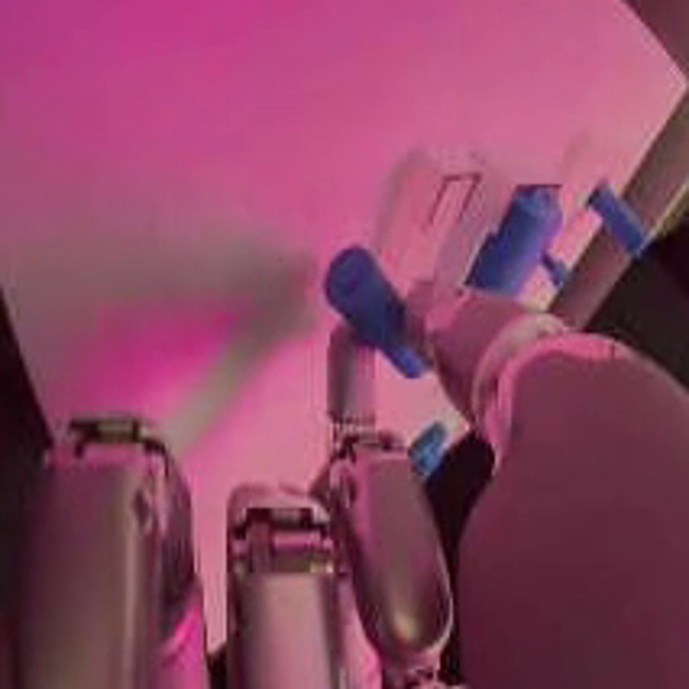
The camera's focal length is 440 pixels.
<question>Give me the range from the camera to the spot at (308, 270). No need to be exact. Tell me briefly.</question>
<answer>The depth of the spot at (308, 270) is 13 centimetres.</answer>
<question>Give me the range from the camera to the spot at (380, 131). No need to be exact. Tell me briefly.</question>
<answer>The depth of the spot at (380, 131) is 12 centimetres.</answer>
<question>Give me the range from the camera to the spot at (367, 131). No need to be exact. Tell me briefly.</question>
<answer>The depth of the spot at (367, 131) is 11 centimetres.</answer>
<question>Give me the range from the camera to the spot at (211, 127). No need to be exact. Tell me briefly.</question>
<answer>The depth of the spot at (211, 127) is 9 centimetres.</answer>
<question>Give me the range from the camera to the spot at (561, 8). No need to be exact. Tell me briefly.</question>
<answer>The depth of the spot at (561, 8) is 12 centimetres.</answer>
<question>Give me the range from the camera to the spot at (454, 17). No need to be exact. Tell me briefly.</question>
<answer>The depth of the spot at (454, 17) is 11 centimetres.</answer>
